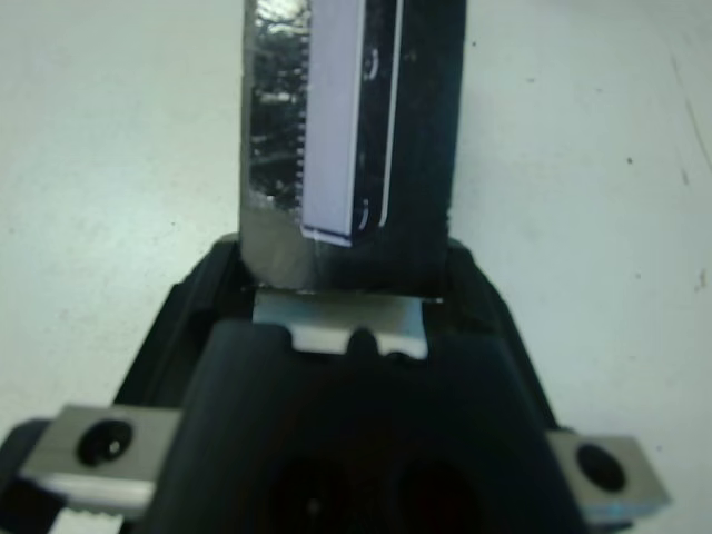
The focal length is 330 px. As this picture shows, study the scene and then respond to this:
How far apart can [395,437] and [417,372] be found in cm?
1.2

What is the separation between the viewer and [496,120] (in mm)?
138

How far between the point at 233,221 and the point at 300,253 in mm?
37

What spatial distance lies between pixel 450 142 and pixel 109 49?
5.04 inches

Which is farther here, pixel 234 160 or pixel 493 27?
pixel 493 27

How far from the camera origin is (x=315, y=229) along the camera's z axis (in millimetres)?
88

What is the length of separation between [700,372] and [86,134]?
25.0 cm

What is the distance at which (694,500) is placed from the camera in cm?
11.6

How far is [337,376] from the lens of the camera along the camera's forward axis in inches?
2.00

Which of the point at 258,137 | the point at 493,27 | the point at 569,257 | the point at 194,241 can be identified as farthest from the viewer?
the point at 493,27

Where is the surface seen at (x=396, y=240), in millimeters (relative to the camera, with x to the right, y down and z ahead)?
(16, -7, 87)

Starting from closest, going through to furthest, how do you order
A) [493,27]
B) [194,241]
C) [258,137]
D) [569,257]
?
1. [258,137]
2. [194,241]
3. [569,257]
4. [493,27]

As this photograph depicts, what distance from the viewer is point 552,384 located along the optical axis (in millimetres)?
117

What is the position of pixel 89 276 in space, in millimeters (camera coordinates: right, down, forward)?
(-77, 2, 102)

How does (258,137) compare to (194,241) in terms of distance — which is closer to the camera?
(258,137)

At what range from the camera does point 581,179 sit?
0.138 metres

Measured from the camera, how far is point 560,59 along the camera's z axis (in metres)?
0.151

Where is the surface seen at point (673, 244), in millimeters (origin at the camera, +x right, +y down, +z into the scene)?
(146, -11, 138)

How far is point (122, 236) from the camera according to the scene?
0.106 m

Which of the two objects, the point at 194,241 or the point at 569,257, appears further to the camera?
the point at 569,257

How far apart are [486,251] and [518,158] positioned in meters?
0.045

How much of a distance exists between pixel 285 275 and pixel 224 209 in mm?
41

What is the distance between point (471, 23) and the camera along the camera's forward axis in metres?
0.148
